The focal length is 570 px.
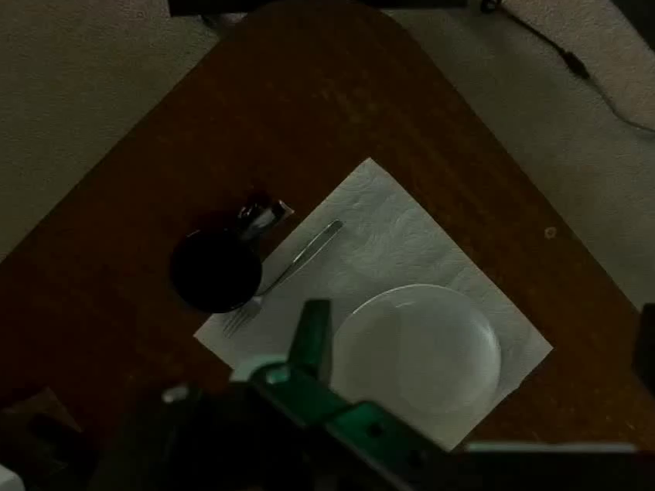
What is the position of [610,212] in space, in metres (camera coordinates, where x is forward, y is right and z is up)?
(1.497, 0.774, 0.092)

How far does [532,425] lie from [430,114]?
16.92 inches

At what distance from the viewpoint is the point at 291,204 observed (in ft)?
2.054

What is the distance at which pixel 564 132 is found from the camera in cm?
143.1

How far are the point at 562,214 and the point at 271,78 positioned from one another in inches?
44.25

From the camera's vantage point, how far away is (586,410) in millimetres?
735

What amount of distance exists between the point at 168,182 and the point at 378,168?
22.2 centimetres

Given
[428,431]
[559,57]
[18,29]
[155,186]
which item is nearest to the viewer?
[155,186]

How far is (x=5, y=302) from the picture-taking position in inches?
24.05

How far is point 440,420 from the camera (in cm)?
69.4

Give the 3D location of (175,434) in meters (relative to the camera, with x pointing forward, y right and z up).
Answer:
(0.098, -0.026, -0.032)

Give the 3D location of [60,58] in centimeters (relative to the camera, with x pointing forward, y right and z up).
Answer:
(130.2, -57.8, 40.8)

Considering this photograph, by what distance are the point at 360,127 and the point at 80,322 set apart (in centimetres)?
36.4

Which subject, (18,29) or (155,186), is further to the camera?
(18,29)

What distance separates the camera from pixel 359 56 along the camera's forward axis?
602 millimetres

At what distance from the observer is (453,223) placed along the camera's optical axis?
654mm

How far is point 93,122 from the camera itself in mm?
1337

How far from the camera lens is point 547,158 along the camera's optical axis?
1440 mm

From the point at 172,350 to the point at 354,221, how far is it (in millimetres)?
248

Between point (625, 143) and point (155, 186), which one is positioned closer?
point (155, 186)

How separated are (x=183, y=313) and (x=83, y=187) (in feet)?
0.540

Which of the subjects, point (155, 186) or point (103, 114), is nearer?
point (155, 186)

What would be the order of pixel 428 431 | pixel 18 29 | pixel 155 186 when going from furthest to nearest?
pixel 18 29
pixel 428 431
pixel 155 186
